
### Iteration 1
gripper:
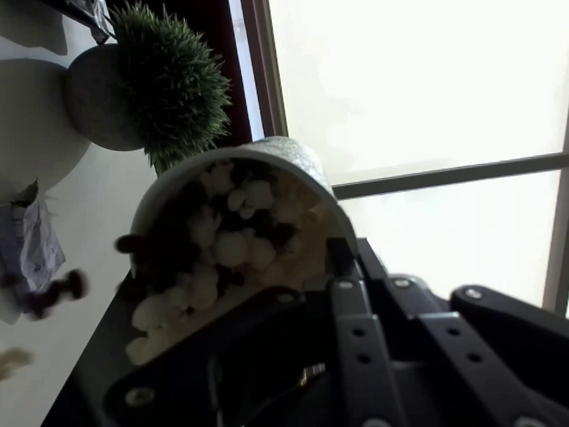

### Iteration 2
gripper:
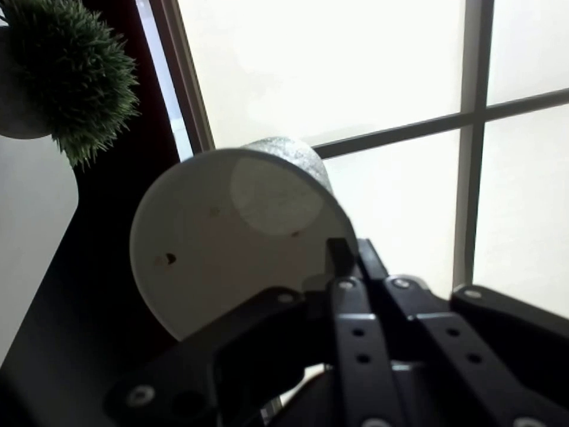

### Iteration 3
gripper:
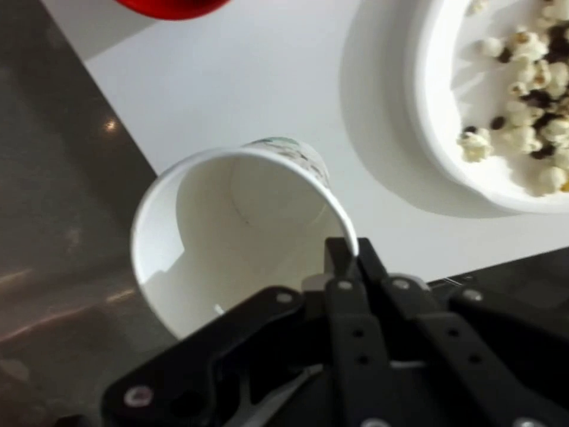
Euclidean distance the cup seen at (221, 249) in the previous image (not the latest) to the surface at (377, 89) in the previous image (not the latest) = 1.3 metres
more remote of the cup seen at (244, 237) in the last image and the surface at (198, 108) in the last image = the surface at (198, 108) in the last image
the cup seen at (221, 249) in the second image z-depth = 0.2 metres
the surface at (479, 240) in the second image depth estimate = 1.8 metres
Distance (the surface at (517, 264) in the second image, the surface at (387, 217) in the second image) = 0.7 metres
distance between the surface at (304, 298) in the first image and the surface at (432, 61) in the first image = 1.3 metres
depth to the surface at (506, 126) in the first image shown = 1.4 metres
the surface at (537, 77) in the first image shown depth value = 1.3 metres
